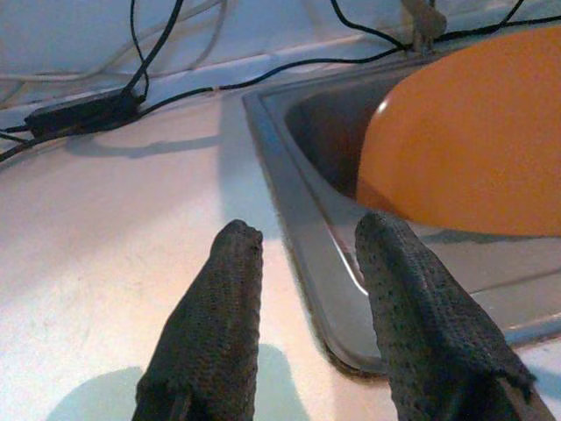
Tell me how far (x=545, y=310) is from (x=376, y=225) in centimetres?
8.3

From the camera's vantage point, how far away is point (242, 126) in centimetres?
36.2

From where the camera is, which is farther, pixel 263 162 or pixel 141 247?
pixel 263 162

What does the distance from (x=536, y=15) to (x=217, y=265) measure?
672mm

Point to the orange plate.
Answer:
[473, 140]

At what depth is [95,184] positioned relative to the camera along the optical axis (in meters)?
0.295

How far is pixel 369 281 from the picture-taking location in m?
0.091

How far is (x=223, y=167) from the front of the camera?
281mm

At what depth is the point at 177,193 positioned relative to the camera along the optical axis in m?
0.254

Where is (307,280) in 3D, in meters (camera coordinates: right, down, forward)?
(0.009, 0.030, 0.151)

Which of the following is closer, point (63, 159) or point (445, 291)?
point (445, 291)

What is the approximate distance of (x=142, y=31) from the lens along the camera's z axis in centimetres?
43.7

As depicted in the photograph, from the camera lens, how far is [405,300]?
0.068 metres

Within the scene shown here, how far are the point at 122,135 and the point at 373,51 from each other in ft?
1.174

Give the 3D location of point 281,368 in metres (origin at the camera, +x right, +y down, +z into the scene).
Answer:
(-0.002, 0.057, 0.127)

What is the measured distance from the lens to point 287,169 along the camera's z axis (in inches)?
9.77

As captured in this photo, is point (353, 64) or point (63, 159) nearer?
point (63, 159)

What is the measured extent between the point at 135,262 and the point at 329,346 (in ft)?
0.399
